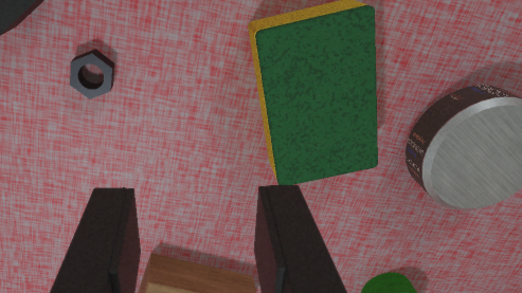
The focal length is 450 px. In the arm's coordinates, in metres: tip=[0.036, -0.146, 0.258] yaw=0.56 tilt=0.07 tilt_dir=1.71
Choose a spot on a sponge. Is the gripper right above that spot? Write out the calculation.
Sponge: pixel (318, 90)
Going straight down, the gripper lands at: (186, 65)
Offset right in the picture: about 0.078 m
Offset up in the picture: about -0.006 m
Picture right, in the arm's axes = (cos(yaw), sin(yaw)) = (cos(0.56), sin(0.56)) = (0.847, 0.531)
Picture up, in the arm's axes = (-sin(yaw), cos(yaw)) = (-0.531, 0.847)
Move = offset right * picture right + offset up * picture up = 0.078 * (0.847, 0.531) + (-0.006) * (-0.531, 0.847) = (0.069, 0.036) m
Target = tip + move = (0.036, -0.146) + (0.069, 0.036) = (0.105, -0.110) m
Distance to move = sqrt(0.069^2 + 0.036^2) = 0.078 m
Lined up (within 0.02 m)? 0.078 >= 0.02, so no
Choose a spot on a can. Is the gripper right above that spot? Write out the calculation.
Can: pixel (475, 147)
Going straight down, the gripper lands at: (186, 65)
Offset right in the picture: about 0.190 m
Offset up in the picture: about -0.047 m
Picture right, in the arm's axes = (cos(yaw), sin(yaw)) = (cos(0.56), sin(0.56)) = (0.847, 0.531)
Picture up, in the arm's axes = (-sin(yaw), cos(yaw)) = (-0.531, 0.847)
Move = offset right * picture right + offset up * picture up = 0.190 * (0.847, 0.531) + (-0.047) * (-0.531, 0.847) = (0.186, 0.061) m
Target = tip + move = (0.036, -0.146) + (0.186, 0.061) = (0.222, -0.085) m
Distance to move = sqrt(0.186^2 + 0.061^2) = 0.196 m
Lined up (within 0.02 m)? 0.196 >= 0.02, so no
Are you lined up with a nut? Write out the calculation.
Nut: pixel (84, 83)
Going straight down, the gripper lands at: (186, 65)
Offset right in the picture: about -0.066 m
Offset up in the picture: about -0.008 m
Picture right, in the arm's axes = (cos(yaw), sin(yaw)) = (cos(0.56), sin(0.56)) = (0.847, 0.531)
Picture up, in the arm's axes = (-sin(yaw), cos(yaw)) = (-0.531, 0.847)
Move = offset right * picture right + offset up * picture up = -0.066 * (0.847, 0.531) + (-0.008) * (-0.531, 0.847) = (-0.052, -0.042) m
Target = tip + move = (0.036, -0.146) + (-0.052, -0.042) = (-0.016, -0.188) m
Distance to move = sqrt((-0.052)^2 + (-0.042)^2) = 0.067 m
Lined up (within 0.02 m)? 0.067 >= 0.02, so no
